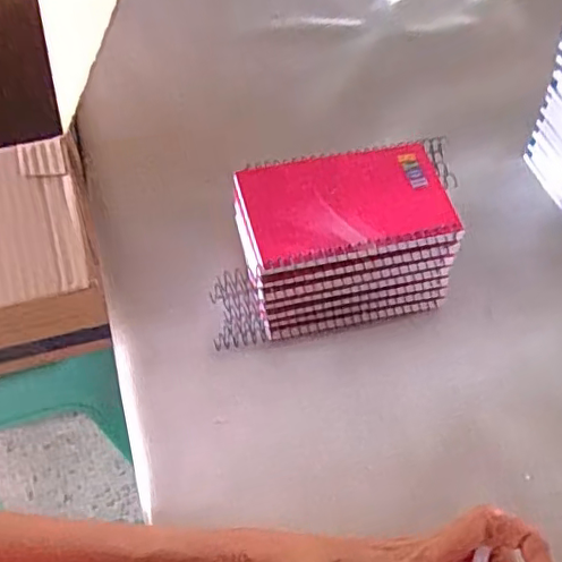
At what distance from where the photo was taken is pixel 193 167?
1.880 feet

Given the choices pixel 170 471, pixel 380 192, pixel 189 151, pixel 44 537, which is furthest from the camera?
pixel 189 151

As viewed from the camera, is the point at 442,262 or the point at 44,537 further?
the point at 442,262

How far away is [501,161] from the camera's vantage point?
55.1cm

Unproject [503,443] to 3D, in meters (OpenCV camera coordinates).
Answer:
(0.146, 0.107, 0.393)

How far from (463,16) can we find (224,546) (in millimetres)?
552

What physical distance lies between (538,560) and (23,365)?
58.0cm

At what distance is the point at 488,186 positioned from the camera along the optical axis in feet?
1.719

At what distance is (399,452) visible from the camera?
389 mm

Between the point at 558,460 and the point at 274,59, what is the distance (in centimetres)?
44.1

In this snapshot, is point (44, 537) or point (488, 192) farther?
point (488, 192)

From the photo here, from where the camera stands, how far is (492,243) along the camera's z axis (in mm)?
483

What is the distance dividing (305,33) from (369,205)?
28.8 centimetres

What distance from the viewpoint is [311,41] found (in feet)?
2.081

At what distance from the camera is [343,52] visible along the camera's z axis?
628 millimetres

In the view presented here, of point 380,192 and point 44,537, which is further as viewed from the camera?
point 380,192

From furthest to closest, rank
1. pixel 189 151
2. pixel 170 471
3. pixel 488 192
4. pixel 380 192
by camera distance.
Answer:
pixel 189 151 > pixel 488 192 > pixel 380 192 > pixel 170 471

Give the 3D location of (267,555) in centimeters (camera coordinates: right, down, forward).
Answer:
(-0.7, 13.9, 30.3)

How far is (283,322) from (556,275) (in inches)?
8.43

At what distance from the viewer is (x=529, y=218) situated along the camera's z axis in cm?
50.9

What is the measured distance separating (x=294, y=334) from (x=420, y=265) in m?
0.099

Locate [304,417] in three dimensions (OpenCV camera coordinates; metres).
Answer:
(0.016, 0.091, 0.407)

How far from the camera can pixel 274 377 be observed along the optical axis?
42.6 cm
